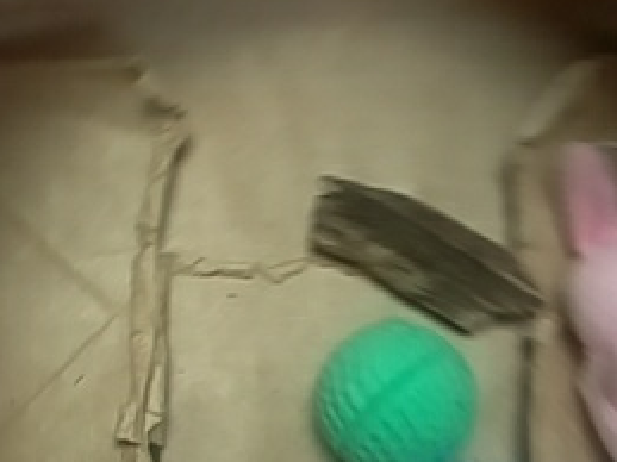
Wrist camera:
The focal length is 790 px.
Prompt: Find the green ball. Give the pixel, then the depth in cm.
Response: (396, 403), 18.7 cm

